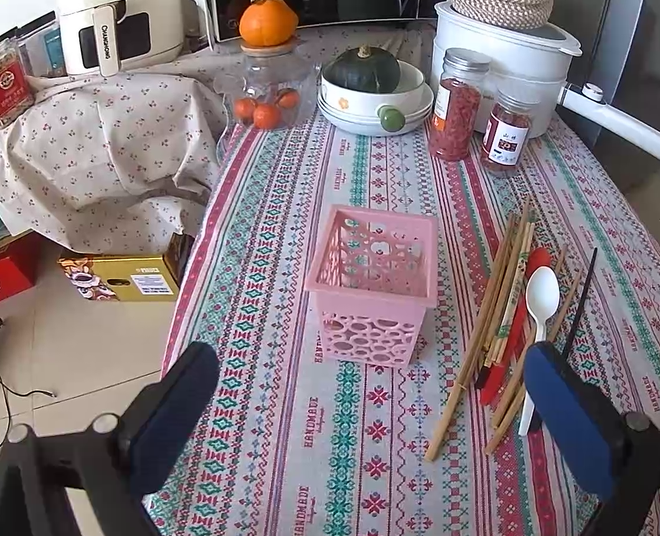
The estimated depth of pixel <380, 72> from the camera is 436 mm.
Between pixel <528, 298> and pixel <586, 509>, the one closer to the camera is pixel <586, 509>.
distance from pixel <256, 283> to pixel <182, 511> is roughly 215 mm
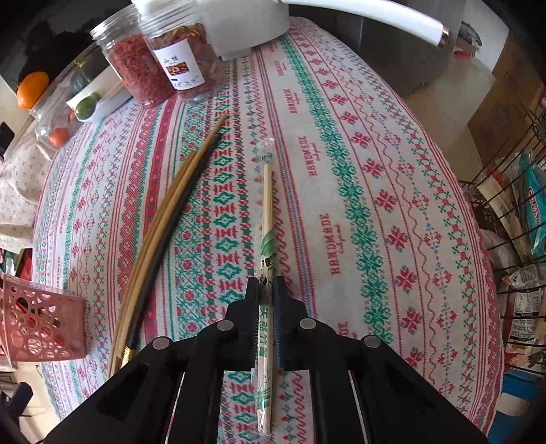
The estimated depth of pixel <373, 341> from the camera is 64 mm.
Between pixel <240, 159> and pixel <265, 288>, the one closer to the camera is pixel <265, 288>.
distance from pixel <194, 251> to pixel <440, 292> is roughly 179 mm
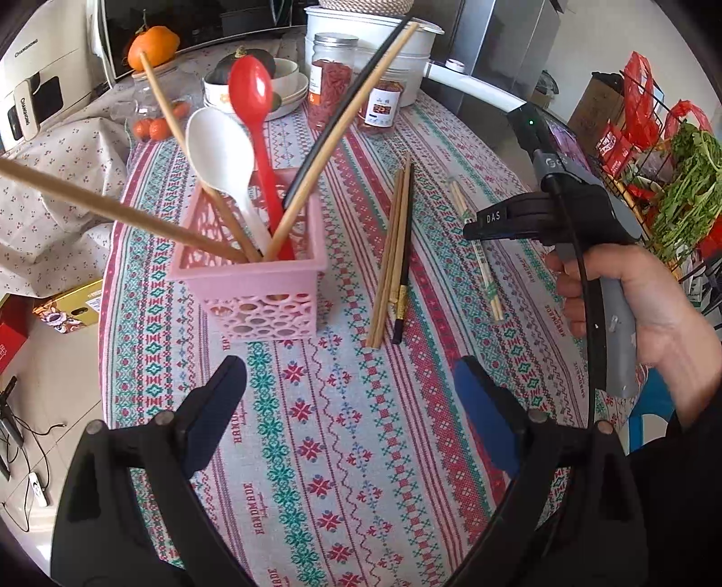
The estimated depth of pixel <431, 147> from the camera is 375 mm.
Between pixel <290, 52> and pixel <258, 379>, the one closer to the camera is pixel <258, 379>.
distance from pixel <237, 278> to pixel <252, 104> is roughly 101 mm
